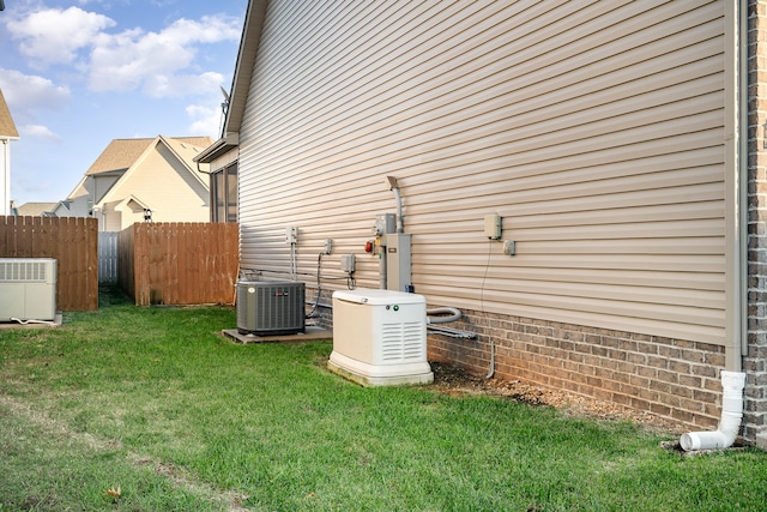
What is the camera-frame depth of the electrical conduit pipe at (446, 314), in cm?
753.5
